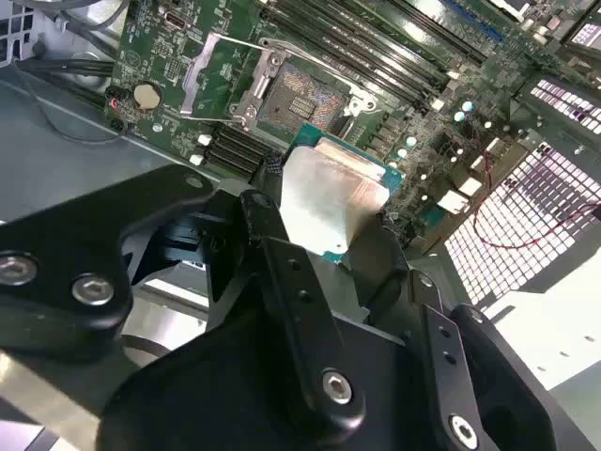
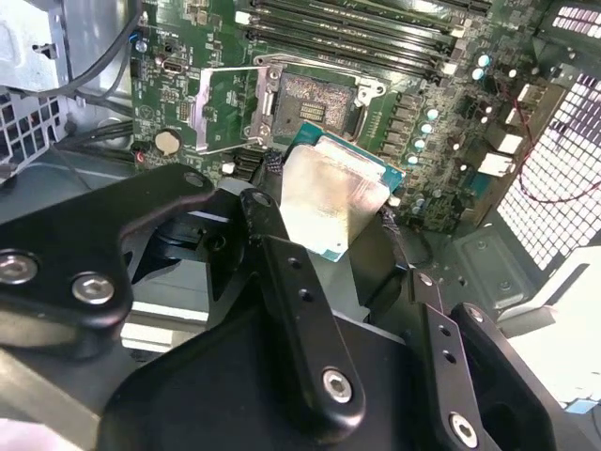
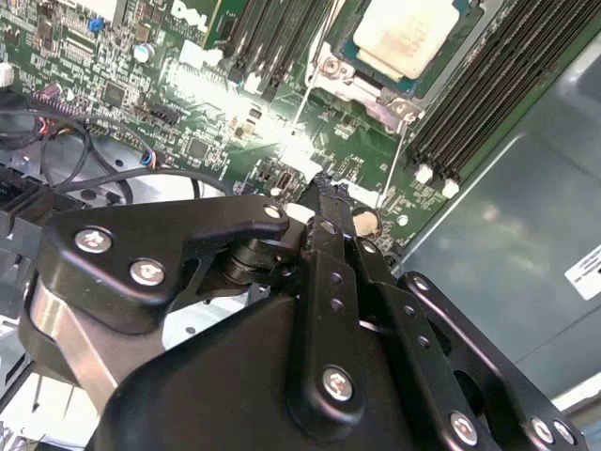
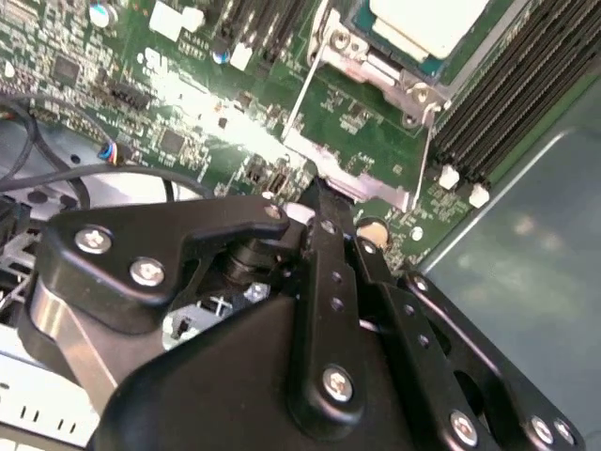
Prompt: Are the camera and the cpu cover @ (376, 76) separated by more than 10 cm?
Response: Yes.

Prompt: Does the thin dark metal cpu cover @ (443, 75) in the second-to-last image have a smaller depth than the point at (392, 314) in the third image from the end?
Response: No.

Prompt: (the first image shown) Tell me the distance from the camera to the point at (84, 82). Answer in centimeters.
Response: About 30.8 cm.

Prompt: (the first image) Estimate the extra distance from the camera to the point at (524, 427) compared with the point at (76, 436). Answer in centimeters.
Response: About 3.3 cm.

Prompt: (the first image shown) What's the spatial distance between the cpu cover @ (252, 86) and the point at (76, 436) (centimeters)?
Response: About 26.9 cm.

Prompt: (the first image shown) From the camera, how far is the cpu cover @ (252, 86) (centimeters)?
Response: About 28.5 cm.

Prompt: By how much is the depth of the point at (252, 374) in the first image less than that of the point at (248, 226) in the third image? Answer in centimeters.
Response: 3.9 cm.

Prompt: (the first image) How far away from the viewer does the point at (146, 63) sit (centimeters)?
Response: About 28.4 cm.

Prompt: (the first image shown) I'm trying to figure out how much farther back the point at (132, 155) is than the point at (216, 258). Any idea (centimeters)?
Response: About 19.3 cm.

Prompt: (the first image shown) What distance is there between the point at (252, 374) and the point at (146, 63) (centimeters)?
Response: About 28.6 cm.

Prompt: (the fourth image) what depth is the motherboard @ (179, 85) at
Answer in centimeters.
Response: About 18.2 cm.

